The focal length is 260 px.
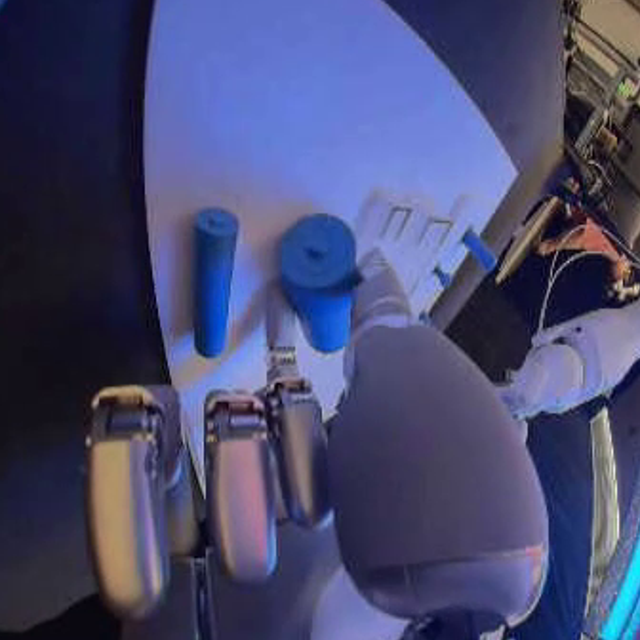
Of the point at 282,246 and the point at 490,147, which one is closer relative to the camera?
the point at 282,246

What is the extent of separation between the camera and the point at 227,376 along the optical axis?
0.15 meters

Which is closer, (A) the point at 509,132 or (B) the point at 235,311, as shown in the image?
(B) the point at 235,311

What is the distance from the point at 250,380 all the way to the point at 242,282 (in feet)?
0.23

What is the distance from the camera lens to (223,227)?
7.6cm

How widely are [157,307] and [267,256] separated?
0.165 ft

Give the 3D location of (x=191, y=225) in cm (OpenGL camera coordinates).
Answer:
(-4.4, 2.7, -8.1)

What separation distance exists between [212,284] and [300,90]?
2.37 inches

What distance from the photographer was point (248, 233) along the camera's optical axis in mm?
100

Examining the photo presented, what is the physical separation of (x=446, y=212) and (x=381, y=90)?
0.457ft

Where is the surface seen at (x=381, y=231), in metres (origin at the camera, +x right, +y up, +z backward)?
(0.034, 0.040, -0.138)

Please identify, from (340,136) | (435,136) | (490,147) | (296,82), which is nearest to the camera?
(296,82)

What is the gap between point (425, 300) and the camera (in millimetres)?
318

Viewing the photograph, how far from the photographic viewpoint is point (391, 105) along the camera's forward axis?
100 mm

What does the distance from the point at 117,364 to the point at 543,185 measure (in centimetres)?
76.3

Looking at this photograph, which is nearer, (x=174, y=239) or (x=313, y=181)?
(x=174, y=239)

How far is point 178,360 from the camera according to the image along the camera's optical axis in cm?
11.1

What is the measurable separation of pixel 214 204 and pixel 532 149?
399 mm

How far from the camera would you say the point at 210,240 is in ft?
0.24

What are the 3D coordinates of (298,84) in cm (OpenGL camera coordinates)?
(-0.8, 6.3, -7.4)

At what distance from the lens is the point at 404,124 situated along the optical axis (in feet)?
0.37

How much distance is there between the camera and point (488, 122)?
153 mm

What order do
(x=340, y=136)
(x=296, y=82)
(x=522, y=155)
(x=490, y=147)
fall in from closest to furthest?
(x=296, y=82) < (x=340, y=136) < (x=490, y=147) < (x=522, y=155)
